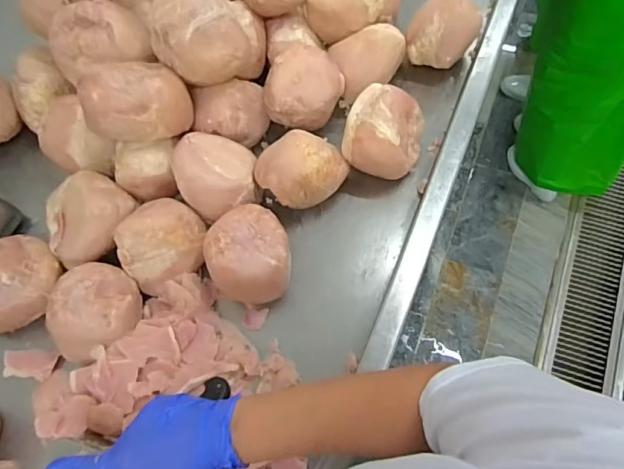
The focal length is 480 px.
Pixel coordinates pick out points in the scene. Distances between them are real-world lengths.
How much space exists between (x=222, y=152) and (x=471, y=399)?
0.519m

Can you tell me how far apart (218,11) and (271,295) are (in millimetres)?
397

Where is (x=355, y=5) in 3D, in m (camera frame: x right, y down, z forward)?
(0.070, -0.357, 0.771)

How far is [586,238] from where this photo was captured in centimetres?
157.3

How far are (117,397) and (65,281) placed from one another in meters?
0.169

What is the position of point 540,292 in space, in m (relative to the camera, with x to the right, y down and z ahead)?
(0.742, 0.188, 1.492)

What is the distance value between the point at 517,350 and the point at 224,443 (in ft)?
4.045

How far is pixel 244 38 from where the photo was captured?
710mm

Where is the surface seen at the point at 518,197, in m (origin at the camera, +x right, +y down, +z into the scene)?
(0.730, -0.130, 1.646)

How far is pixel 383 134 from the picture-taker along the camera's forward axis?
2.268 ft

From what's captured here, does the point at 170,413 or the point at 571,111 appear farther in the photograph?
the point at 571,111

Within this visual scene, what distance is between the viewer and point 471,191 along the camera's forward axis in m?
1.664

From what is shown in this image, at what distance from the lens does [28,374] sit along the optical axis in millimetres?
704

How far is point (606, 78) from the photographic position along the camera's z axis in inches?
46.82

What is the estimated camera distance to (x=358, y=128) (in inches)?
27.85

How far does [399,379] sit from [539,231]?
136.4 cm

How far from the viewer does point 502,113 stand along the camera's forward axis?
1815 millimetres

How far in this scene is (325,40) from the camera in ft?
2.685

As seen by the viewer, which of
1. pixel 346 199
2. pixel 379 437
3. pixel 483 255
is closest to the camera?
pixel 379 437

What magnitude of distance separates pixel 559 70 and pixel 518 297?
0.678m

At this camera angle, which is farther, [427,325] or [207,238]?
[427,325]

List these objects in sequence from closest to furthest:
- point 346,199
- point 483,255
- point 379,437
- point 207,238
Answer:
point 379,437, point 207,238, point 346,199, point 483,255

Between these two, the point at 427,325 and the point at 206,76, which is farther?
the point at 427,325
